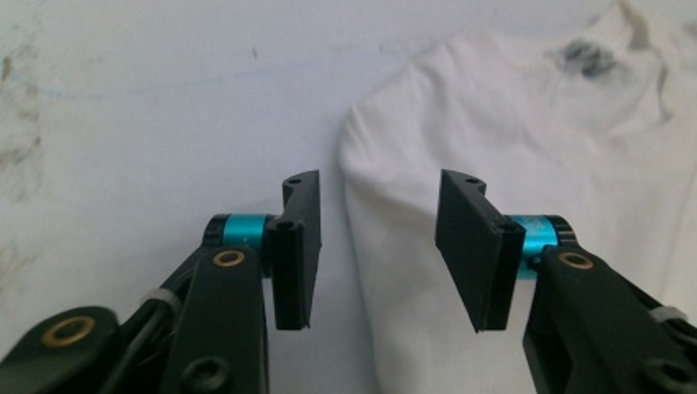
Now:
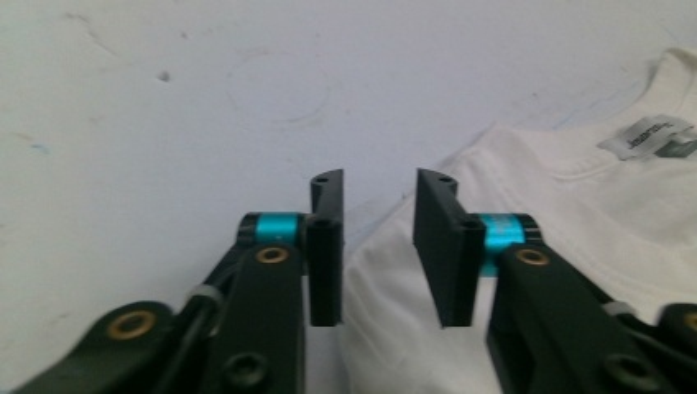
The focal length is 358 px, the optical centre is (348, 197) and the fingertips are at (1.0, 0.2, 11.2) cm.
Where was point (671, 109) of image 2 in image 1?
[603, 43]
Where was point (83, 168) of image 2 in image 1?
out of view
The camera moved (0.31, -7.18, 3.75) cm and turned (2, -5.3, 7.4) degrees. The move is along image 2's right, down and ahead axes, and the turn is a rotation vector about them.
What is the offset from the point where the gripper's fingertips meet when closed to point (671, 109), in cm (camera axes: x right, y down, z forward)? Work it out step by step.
In image 1: (603, 43)
Lens distortion: small
With the camera's turn undone = (603, 43) rotated by (-2, 5.3, -7.4) degrees = (628, 12)
Shift in y = 12 - 109 = -97 px
Pixels from centre = 12 - 197 = -185 px
Depth = (focal length * move down - pixels from centre * move ahead) / shift = (358 * (-7.18) - (-185) * 3.75) / (-97) = (-2570.44 - (-693.75)) / (-97) = -1876.69 / (-97) = 19.3 cm
Right of the camera ~ 17.6 cm
Down from the camera ~ -4.8 cm
From the fingertips = (right, down, depth) - fingertips = (17.6, -4.8, 19.3) - (1.0, 0.2, 11.2) = (16.6, -5.0, 8.1) cm
Between the fingers? no
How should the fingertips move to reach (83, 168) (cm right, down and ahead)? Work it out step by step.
In image 1: out of view, so can't triangulate
Depth by eye ~ 13.9 cm
Right of the camera = (x - centre x) * depth / focal length = (83 - 348) * 13.9 / 358 = -10.3 cm
Down from the camera = (y - centre y) * depth / focal length = (168 - 197) * 13.9 / 358 = -1.1 cm
From the fingertips = (right, down, depth) - fingertips = (-10.3, -1.1, 13.9) - (1.0, 0.2, 11.2) = (-11.3, -1.3, 2.7) cm
Between the fingers? no
